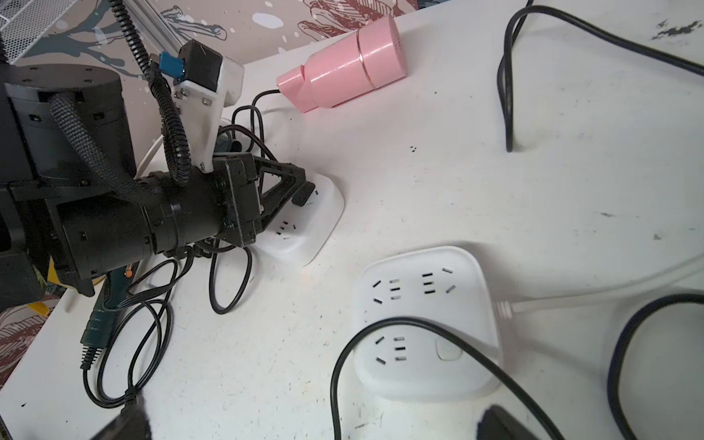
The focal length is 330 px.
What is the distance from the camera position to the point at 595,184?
0.898 ft

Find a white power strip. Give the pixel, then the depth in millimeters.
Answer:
[423, 302], 246 millimeters

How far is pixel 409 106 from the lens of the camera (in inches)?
15.99

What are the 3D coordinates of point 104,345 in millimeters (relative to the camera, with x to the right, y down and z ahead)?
(-328, 155, 402)

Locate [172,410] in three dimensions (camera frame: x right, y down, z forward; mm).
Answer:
(-186, 184, 320)

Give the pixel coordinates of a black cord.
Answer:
(333, 392)

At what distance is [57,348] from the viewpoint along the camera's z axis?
464mm

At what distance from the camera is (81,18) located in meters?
0.602

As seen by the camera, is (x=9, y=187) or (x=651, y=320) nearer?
(x=9, y=187)

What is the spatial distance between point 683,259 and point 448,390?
16.1 centimetres

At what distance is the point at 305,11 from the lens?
0.596m

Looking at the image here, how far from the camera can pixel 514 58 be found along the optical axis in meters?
0.376

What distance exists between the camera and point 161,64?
0.237 meters

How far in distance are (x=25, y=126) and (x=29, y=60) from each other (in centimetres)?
59.6

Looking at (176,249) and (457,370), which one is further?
(176,249)

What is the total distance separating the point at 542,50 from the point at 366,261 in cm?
26.5

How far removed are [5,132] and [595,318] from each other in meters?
0.356

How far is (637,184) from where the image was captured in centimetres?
26.3

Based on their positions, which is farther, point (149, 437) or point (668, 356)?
point (668, 356)
